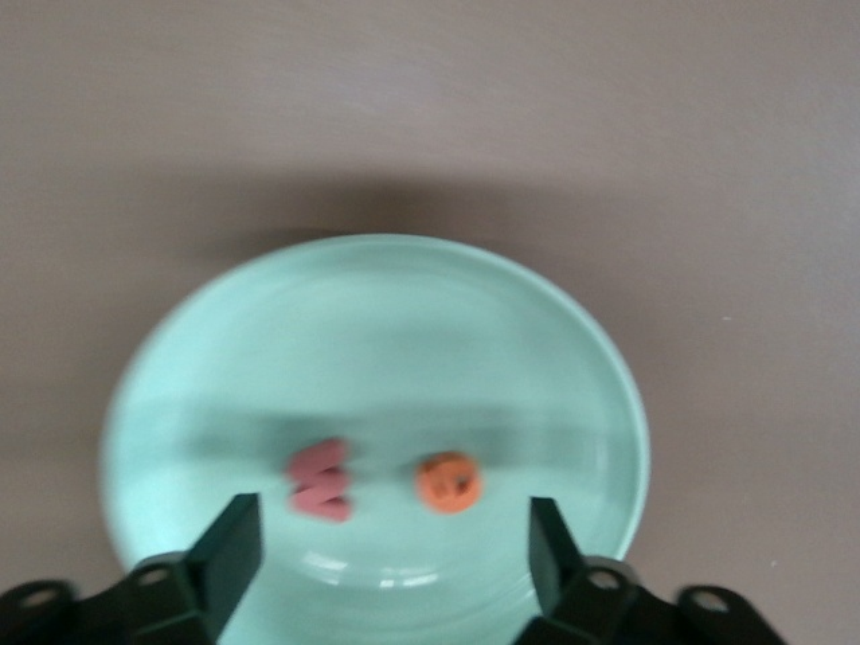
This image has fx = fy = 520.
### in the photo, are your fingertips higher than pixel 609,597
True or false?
True.

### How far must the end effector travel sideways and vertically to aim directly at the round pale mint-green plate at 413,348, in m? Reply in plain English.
Correction is 0.003 m to the right and 0.046 m up.

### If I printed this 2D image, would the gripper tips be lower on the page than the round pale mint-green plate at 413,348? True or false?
True.

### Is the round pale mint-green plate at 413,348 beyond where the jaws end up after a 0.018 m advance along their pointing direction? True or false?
True.

